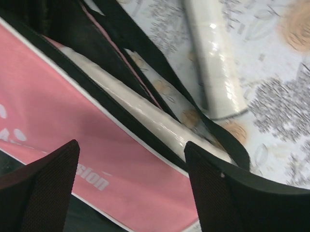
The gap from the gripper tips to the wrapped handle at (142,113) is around 3 centimetres.
